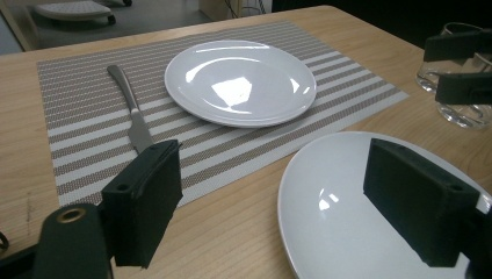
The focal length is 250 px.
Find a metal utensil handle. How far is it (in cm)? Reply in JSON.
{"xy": [115, 71], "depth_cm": 33.5}
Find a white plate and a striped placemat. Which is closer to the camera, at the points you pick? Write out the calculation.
White plate: pixel (239, 84), depth: about 34.8 cm
Striped placemat: pixel (224, 152), depth: about 26.5 cm
Comparison: 26.5 < 34.8
Answer: striped placemat
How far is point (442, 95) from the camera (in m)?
0.192
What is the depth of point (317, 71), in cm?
39.9
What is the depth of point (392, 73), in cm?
41.7
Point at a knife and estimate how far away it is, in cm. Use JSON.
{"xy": [138, 134], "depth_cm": 26.5}
